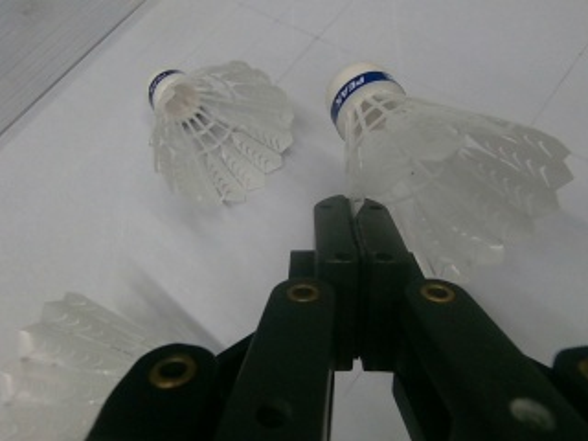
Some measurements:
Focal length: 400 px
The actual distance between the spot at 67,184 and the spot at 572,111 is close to 25.3 centimeters.
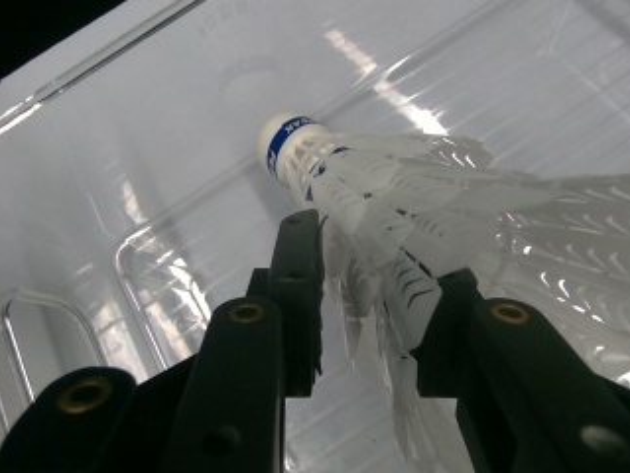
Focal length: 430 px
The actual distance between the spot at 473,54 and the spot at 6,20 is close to 25.5 centimeters.
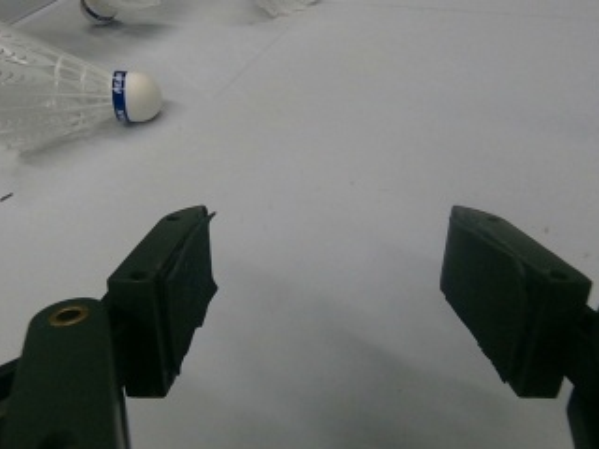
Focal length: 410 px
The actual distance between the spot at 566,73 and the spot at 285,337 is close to 19.8 centimeters.
